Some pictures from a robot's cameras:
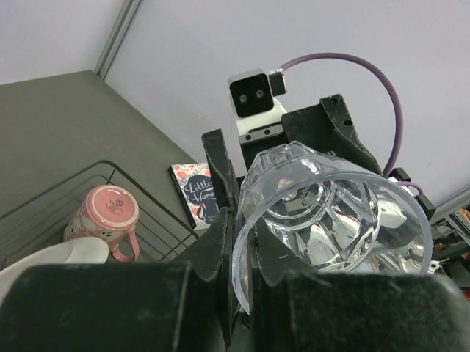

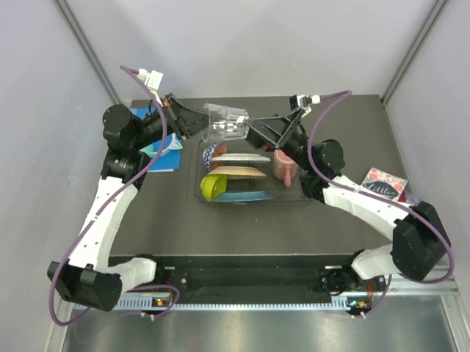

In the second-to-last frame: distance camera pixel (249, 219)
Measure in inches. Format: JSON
{"answer_in": 4.5}
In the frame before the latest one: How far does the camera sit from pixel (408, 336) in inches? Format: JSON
{"answer_in": 1.2}
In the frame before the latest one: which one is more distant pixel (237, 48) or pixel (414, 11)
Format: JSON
{"answer": "pixel (237, 48)"}
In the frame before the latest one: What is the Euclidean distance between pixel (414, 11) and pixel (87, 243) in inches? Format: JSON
{"answer_in": 31.4}
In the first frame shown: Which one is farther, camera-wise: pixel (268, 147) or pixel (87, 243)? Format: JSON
{"answer": "pixel (87, 243)"}
